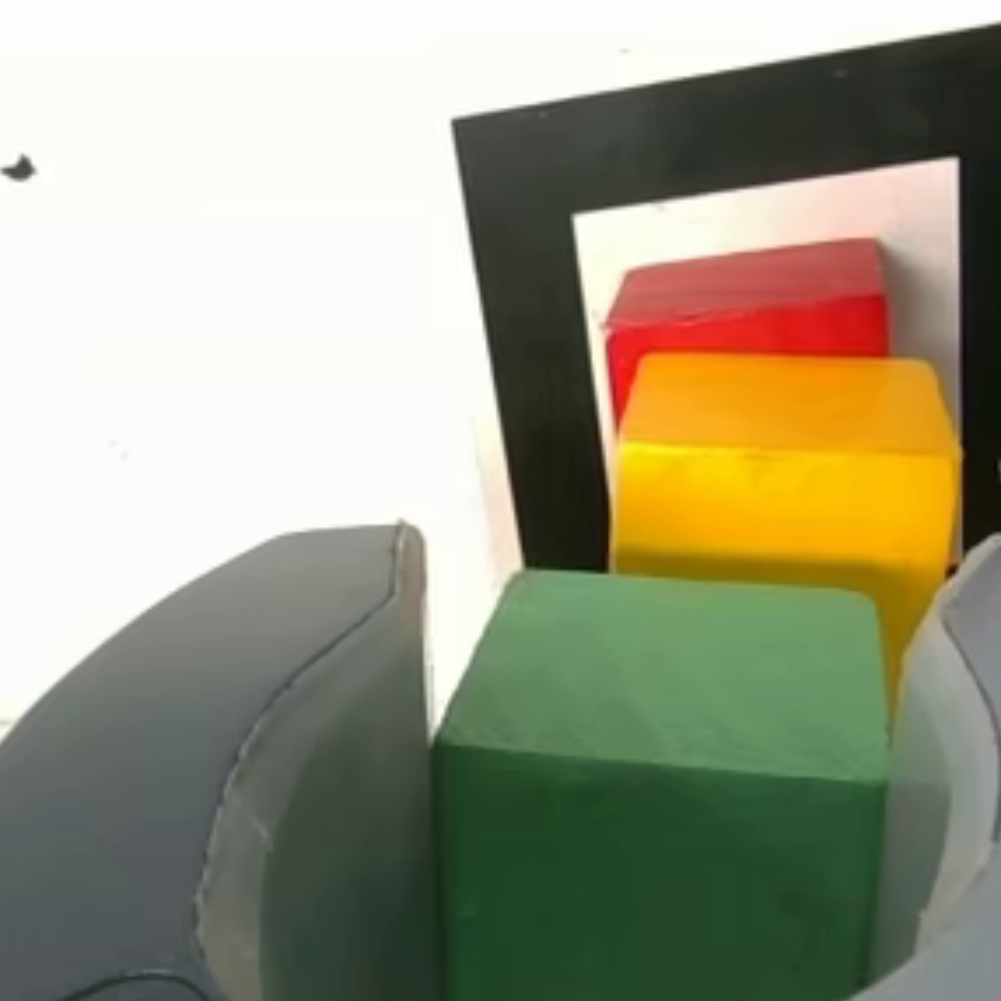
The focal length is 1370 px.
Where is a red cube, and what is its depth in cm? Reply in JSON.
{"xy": [750, 299], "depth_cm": 19.8}
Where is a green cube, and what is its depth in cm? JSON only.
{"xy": [656, 813], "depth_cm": 11.8}
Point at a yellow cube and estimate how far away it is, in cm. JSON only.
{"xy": [782, 481], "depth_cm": 16.1}
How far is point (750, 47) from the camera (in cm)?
21.2
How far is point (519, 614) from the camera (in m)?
0.14
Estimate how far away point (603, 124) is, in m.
0.22
